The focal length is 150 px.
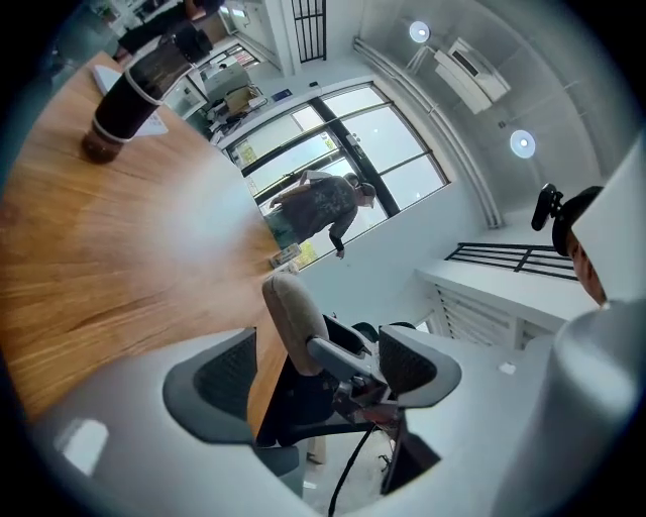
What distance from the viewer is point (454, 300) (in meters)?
2.119

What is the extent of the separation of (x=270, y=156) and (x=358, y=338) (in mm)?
3471

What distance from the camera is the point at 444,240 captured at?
2498mm

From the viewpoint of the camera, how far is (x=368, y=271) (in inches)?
99.86

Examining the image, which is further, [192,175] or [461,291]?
[461,291]

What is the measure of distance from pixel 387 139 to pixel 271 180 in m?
2.621

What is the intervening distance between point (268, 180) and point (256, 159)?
63.0 cm

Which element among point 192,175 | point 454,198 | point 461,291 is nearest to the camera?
point 192,175

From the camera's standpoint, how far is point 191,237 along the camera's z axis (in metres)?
0.269

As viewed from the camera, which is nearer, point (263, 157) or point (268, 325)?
point (268, 325)

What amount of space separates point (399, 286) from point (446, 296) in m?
0.963

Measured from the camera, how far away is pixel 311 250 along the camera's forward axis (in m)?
2.797

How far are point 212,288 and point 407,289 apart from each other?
2.955 meters

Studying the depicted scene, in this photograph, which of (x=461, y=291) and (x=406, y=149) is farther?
(x=406, y=149)

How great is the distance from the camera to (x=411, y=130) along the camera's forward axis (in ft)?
8.638

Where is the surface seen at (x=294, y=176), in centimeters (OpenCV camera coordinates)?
(-55.6, -153.9, 272.9)

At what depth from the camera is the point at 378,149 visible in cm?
270.8

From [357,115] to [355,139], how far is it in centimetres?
78.9

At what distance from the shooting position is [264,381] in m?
0.244

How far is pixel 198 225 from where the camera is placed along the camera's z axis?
30.8 cm

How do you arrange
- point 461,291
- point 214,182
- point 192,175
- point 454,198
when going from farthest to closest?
point 454,198, point 461,291, point 214,182, point 192,175

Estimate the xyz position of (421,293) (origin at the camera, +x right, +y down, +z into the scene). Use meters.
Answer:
(1.876, 0.722, 2.570)

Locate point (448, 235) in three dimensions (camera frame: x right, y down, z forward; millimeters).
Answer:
(2472, -390, 2491)
